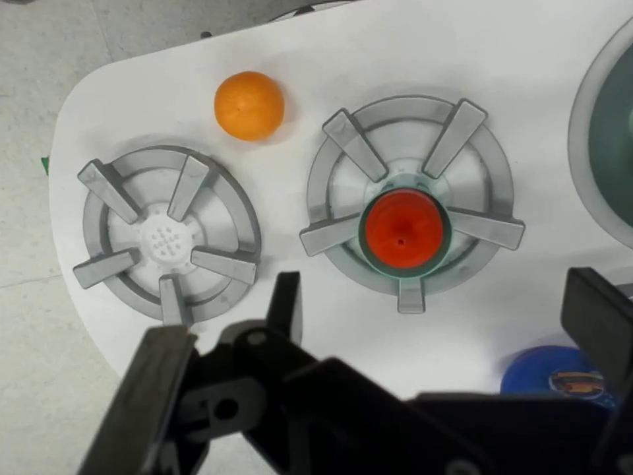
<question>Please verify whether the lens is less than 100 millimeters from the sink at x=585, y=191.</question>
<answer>no</answer>
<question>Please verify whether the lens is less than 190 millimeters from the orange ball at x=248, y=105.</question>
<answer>no</answer>
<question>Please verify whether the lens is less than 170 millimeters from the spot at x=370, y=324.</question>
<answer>no</answer>
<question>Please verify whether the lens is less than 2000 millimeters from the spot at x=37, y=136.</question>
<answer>yes</answer>
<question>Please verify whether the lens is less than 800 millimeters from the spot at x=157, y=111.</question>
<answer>yes</answer>
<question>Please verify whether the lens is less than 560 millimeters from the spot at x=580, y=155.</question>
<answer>yes</answer>
